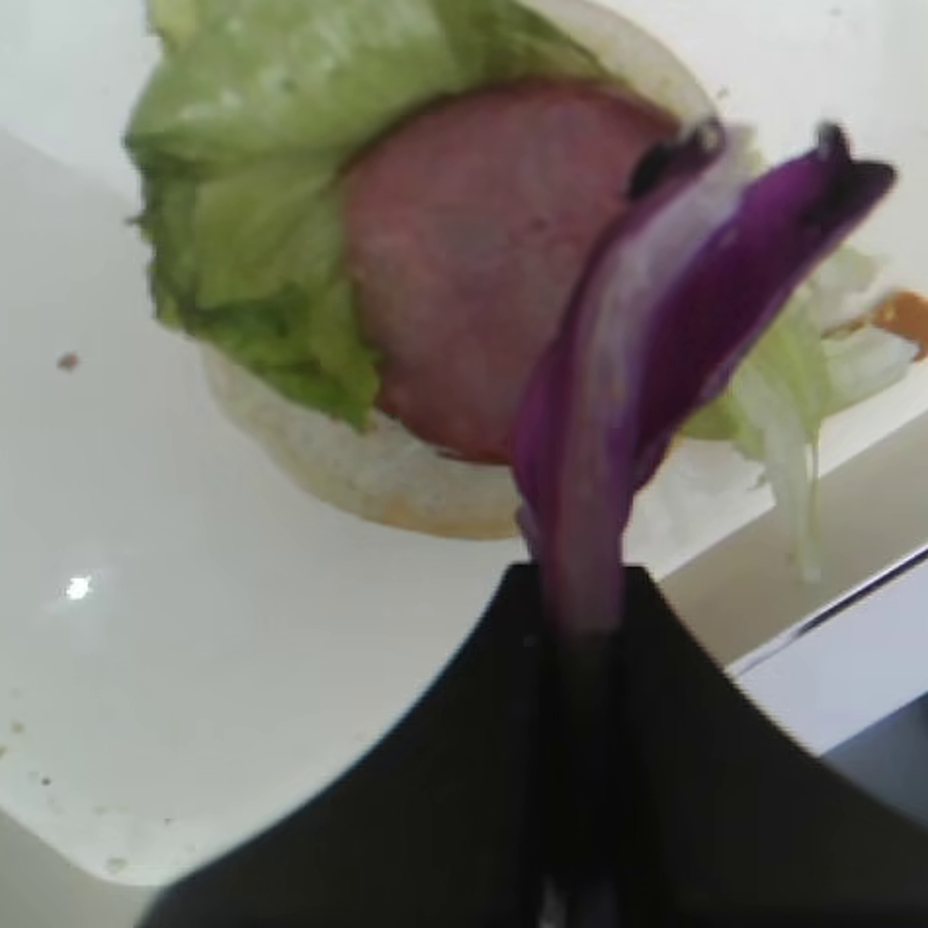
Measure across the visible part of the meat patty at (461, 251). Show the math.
Physical size ≈ 5.6 cm
Endpoints: (381, 407), (549, 80)
Apparent size = sqrt((549 - 381)^2 + (407 - 80)^2) = 368 px
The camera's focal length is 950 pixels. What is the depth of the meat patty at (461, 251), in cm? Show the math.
Distance = focal length * physical size / apparent size = 950 * 5.6 / 368 = 14.5 cm
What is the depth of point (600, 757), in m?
0.101
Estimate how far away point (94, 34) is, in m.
0.144
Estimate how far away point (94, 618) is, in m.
0.183
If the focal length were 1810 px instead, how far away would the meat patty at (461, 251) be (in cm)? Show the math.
Distance = focal length * physical size / apparent size = 1810 * 5.6 / 368 = 27.5 cm
